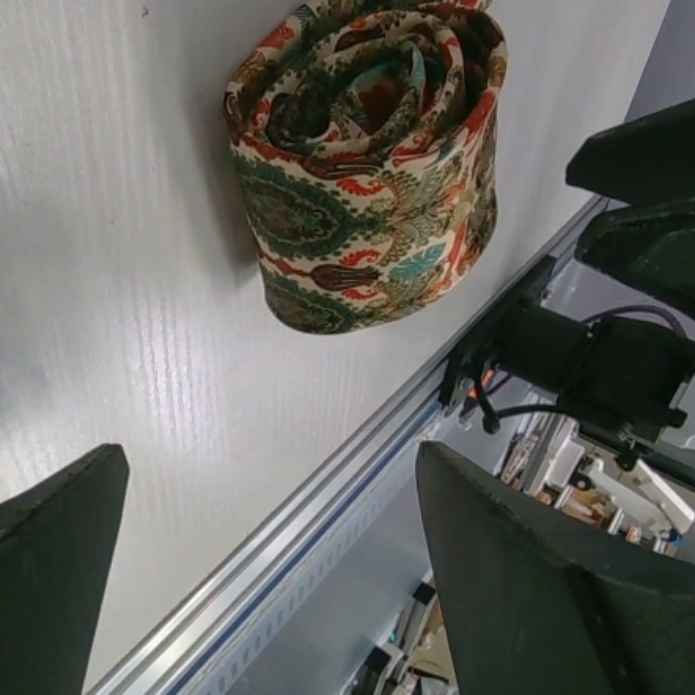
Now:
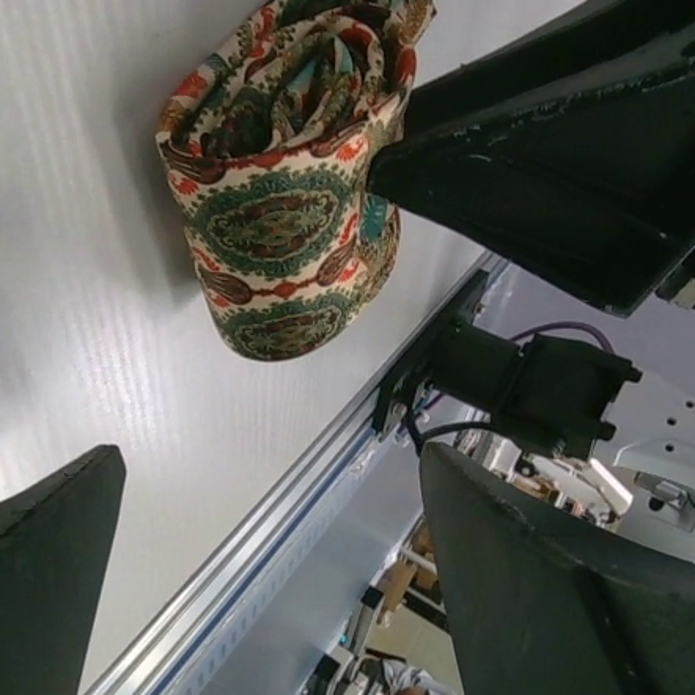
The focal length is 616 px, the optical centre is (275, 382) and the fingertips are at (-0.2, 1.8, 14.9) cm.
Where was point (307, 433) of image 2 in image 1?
[363, 410]
